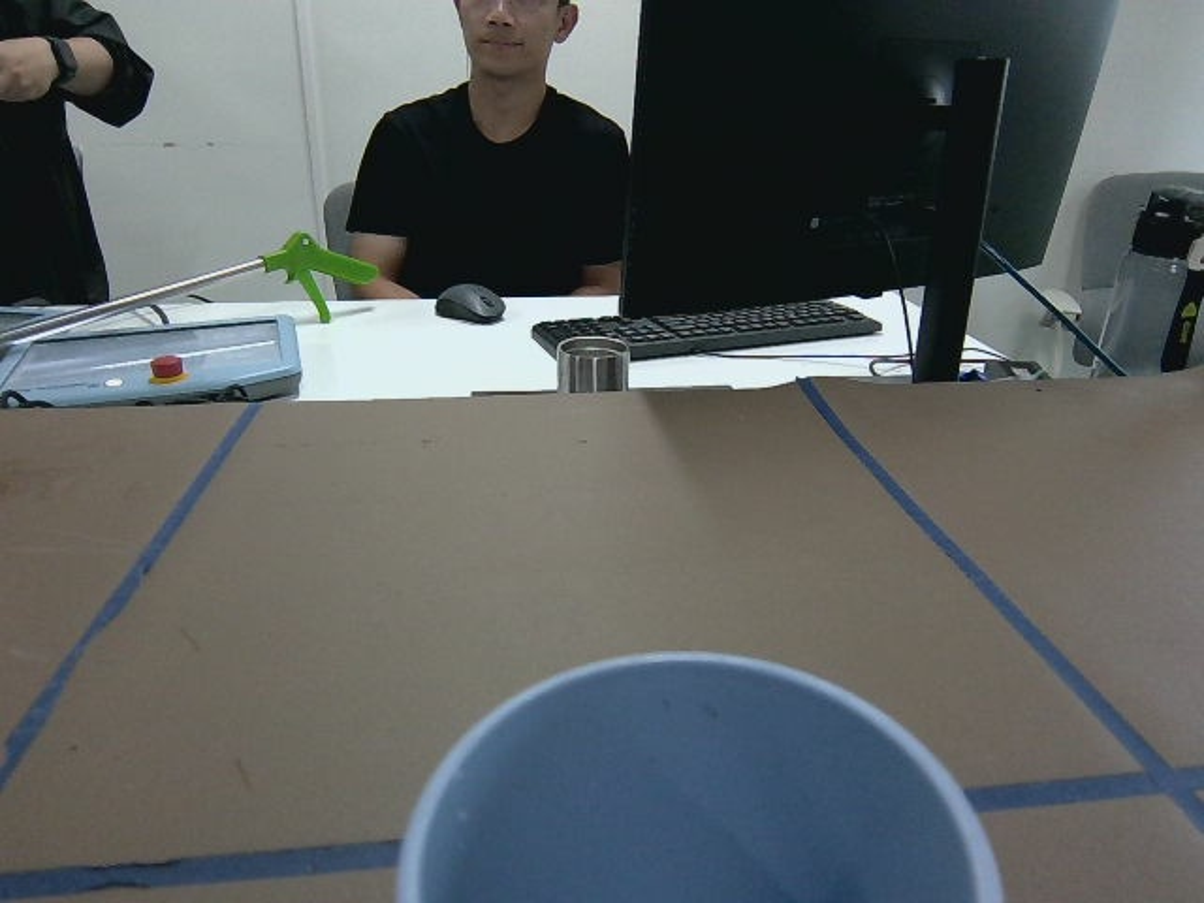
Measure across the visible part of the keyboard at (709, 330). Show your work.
Real size ≈ 45.1 cm
Edge pixels: (539, 344), (871, 318)
Size in the image = √((871 - 539)² + (344 - 318)²) = 333 px
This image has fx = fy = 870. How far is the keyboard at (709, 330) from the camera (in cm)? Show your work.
Depth = focal length × real size / size in the image = 870 × 45.1 / 333 = 117.8 cm
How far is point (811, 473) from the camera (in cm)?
52.5
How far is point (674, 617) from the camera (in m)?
0.387
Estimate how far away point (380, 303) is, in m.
1.256
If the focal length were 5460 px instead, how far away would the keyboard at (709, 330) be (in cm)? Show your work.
Depth = focal length × real size / size in the image = 5460 × 45.1 / 333 = 739.5 cm
